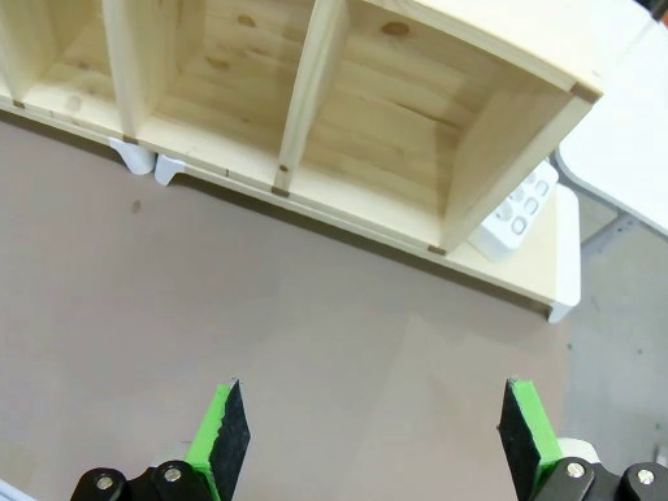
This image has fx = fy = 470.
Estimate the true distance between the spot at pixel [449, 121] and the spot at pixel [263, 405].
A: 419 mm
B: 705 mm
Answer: A
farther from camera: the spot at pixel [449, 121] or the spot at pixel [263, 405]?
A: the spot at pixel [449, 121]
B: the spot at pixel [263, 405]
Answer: A
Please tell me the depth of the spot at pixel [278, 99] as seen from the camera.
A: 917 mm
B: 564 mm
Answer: B
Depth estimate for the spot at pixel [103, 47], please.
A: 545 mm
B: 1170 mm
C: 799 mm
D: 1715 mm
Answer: A
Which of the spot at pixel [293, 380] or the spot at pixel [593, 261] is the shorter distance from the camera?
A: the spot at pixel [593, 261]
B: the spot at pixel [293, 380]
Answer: B
